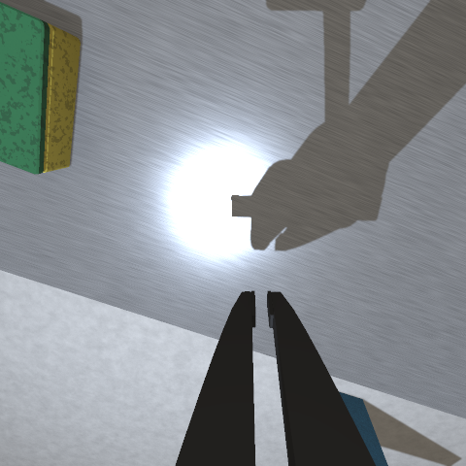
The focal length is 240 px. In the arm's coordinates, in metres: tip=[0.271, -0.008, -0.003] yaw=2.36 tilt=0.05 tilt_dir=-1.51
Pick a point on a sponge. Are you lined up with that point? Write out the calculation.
Sponge: pixel (8, 83)
Where the gripper would land: (259, 259)
Offset right in the picture: about -0.154 m
Offset up in the picture: about 0.135 m
Picture right, in the arm's axes = (cos(yaw), sin(yaw)) = (cos(2.36), sin(2.36)) = (-0.710, 0.704)
Picture up, in the arm's axes = (-sin(yaw), cos(yaw)) = (-0.704, -0.710)
Move = offset right * picture right + offset up * picture up = -0.154 * (-0.710, 0.704) + 0.135 * (-0.704, -0.710) = (0.014, -0.204) m
New position = tip + move = (0.271, -0.008) + (0.014, -0.204) = (0.285, -0.212) m
Distance to move = sqrt(0.014^2 + (-0.204)^2) = 0.204 m
Lined up (within 0.02 m)? 0.204 >= 0.02, so no
